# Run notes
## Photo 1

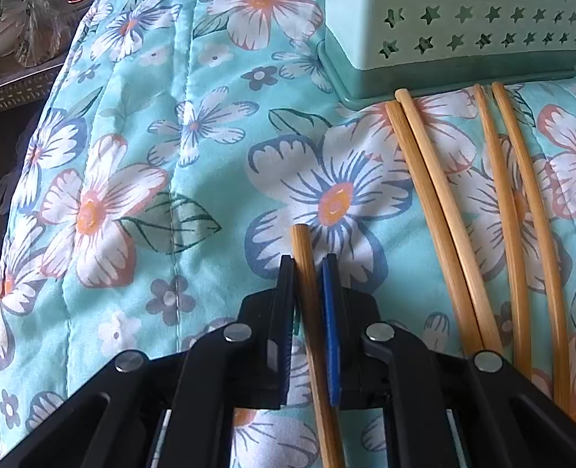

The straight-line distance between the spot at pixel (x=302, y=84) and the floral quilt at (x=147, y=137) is 3.0 in.
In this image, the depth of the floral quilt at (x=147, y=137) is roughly 5.6 in.
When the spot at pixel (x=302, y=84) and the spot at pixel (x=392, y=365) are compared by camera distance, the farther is the spot at pixel (x=302, y=84).
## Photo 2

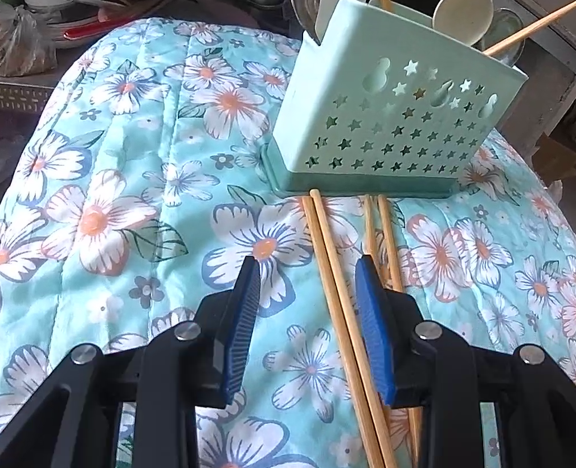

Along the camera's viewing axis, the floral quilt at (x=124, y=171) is 7.9 in out.
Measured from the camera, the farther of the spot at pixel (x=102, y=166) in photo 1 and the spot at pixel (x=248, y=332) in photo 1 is the spot at pixel (x=102, y=166) in photo 1.
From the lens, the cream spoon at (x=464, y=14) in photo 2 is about 8.2 in away.
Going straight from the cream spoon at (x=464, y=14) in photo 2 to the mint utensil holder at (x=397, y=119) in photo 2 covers 4.4 in.
